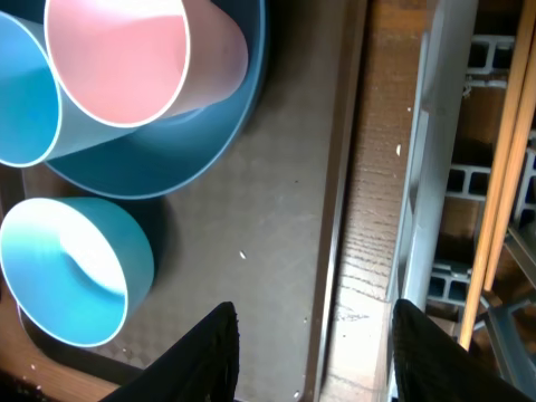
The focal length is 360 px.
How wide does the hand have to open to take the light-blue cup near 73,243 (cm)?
~11.7 cm.

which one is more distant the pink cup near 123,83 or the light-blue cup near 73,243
The light-blue cup.

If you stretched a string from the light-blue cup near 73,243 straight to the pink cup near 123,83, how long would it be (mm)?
~197 mm.

